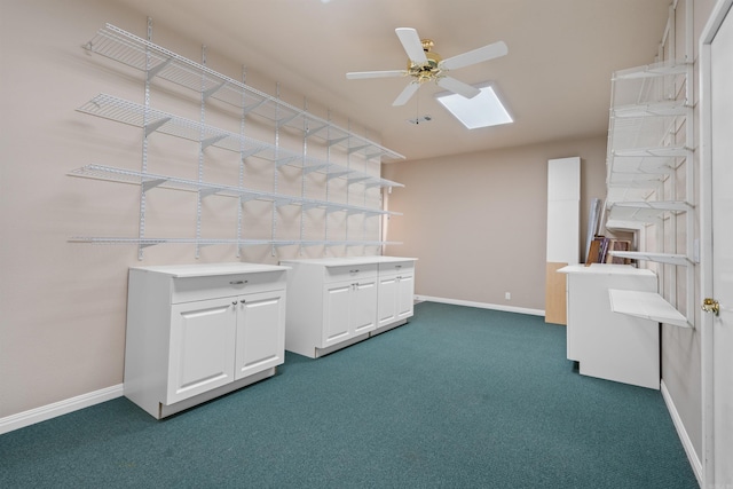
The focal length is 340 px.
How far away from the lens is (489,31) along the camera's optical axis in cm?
252

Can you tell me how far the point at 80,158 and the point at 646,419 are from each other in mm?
3949

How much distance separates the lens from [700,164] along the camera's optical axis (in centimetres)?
150

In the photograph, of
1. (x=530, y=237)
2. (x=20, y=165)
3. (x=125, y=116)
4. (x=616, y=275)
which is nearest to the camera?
(x=20, y=165)

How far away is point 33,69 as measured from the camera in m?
1.99

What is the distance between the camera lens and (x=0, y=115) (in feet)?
6.13

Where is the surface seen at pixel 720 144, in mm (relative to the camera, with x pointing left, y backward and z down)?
(-1393, -1328, -392)

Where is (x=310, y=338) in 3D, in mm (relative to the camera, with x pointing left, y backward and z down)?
(519, -3160, 878)

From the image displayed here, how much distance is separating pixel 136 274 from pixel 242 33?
6.51 ft

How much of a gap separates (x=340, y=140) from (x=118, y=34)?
226 centimetres

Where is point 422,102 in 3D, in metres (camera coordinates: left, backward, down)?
(-0.63, -3.81, -1.60)

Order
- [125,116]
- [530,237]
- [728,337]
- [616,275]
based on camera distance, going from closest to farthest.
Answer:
1. [728,337]
2. [125,116]
3. [616,275]
4. [530,237]

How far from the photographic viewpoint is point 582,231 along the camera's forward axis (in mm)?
4824

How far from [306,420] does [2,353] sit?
173 centimetres

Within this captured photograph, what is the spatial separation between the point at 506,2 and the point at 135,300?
317 centimetres

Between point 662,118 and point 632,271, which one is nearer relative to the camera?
point 662,118

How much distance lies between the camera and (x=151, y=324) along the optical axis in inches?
84.0

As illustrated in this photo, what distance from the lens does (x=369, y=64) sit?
3.07 metres

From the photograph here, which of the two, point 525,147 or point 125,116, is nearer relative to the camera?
point 125,116

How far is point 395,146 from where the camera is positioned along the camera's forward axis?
5645 millimetres

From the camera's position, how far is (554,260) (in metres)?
4.82

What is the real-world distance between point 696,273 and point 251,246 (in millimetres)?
3145

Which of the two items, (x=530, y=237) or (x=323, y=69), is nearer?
(x=323, y=69)
